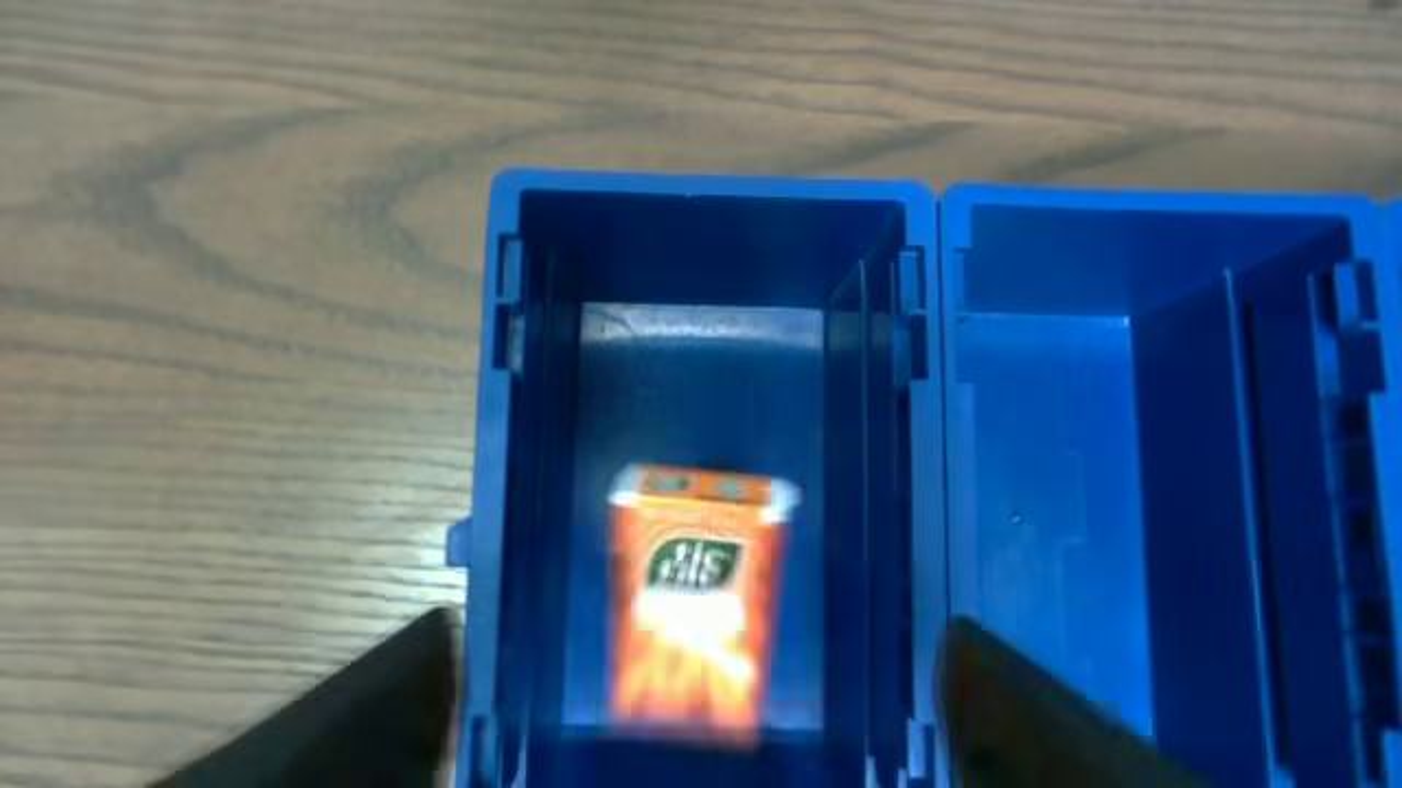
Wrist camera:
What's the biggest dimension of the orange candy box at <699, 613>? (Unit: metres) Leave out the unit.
0.066
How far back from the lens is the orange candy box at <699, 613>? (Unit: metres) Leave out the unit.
0.176
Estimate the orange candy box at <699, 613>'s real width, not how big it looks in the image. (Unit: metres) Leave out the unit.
0.044
